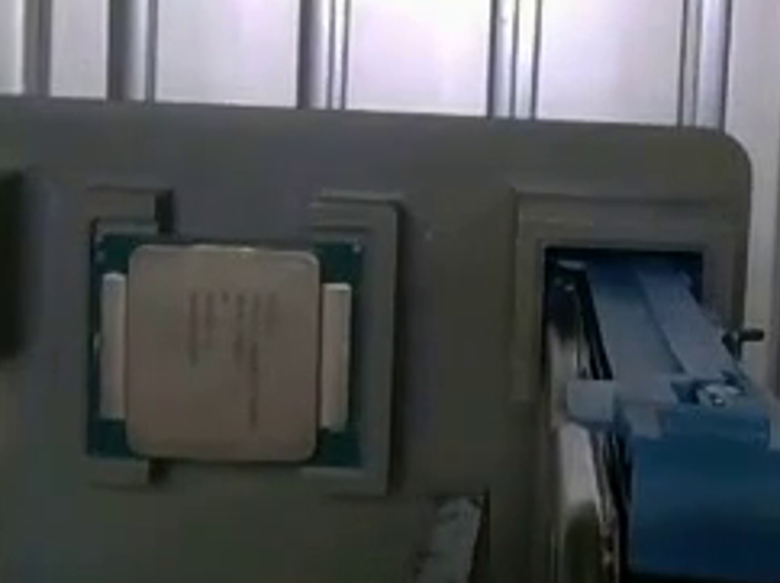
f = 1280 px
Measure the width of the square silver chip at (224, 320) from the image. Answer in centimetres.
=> approximately 3.7 centimetres
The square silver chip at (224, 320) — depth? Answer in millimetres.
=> approximately 241 millimetres
